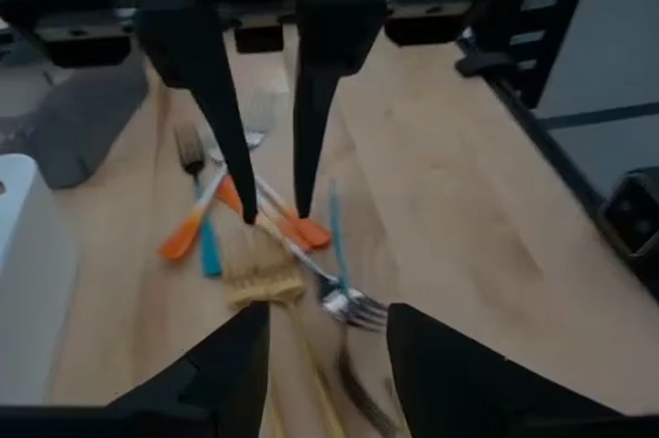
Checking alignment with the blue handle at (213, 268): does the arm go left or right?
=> left
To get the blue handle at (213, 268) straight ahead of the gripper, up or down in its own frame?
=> down
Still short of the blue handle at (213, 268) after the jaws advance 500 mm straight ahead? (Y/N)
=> N
